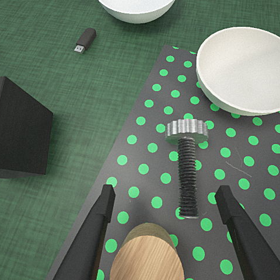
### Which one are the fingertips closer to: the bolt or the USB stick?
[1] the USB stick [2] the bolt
[2]

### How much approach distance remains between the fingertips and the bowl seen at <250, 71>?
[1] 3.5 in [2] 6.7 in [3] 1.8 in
[2]

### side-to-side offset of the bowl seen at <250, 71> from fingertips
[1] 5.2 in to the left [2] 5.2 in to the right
[2]

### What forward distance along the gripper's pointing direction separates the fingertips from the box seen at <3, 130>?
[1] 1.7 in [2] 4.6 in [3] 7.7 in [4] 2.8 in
[1]

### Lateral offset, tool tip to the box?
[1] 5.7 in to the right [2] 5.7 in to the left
[2]

